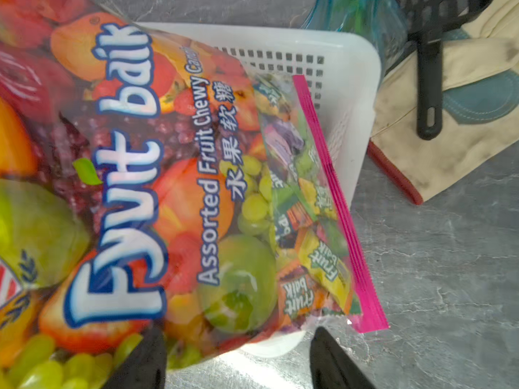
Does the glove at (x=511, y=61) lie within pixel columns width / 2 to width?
yes
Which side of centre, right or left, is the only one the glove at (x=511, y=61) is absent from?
left
